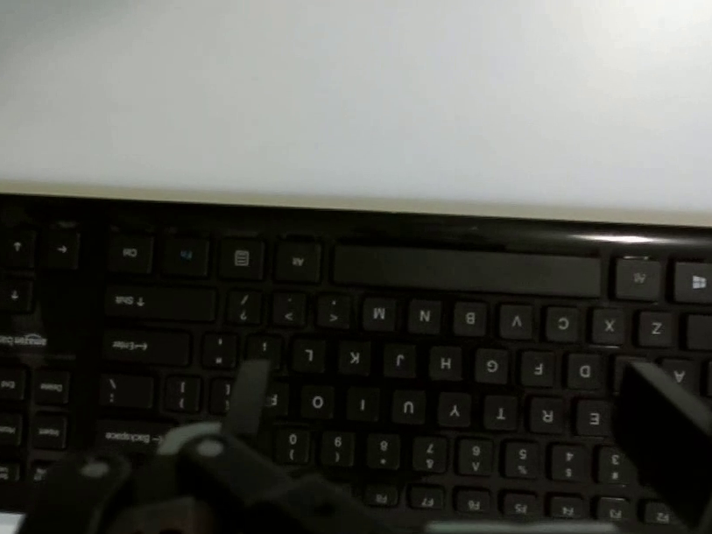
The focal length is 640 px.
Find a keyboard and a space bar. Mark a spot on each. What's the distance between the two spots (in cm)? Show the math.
Keyboard: at (1, 331), depth ≈ 27.6 cm
Space bar: at (413, 268), depth ≈ 26.9 cm
Offset across the image ≈ 17.8 cm
Depth offset = 27.6 - 26.9 = 0.7 cm
Straight-line distance = sqrt(offset across the image^2 + depth offset^2) = sqrt(17.8^2 + 0.7^2) = 17.8 cm
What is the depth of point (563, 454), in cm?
26.4
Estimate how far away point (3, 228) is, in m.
0.28
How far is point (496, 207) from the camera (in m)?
0.28
